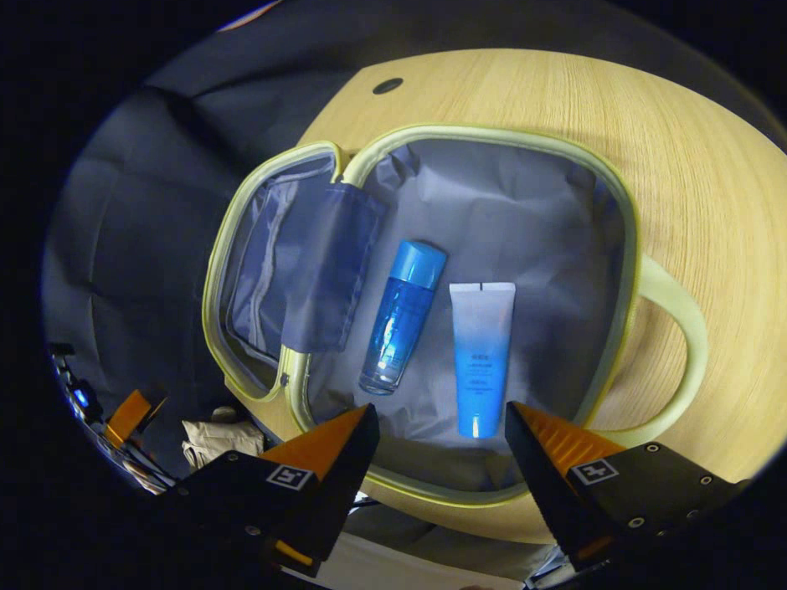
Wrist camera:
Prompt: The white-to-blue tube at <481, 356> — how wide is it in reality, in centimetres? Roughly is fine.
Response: About 4 centimetres.

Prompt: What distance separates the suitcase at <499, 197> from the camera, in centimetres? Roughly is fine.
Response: About 21 centimetres.

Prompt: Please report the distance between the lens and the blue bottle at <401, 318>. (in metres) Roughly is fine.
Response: About 0.21 metres.

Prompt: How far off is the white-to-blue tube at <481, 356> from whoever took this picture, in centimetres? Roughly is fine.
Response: About 19 centimetres.

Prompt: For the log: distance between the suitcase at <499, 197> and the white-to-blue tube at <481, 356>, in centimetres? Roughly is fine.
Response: About 15 centimetres.

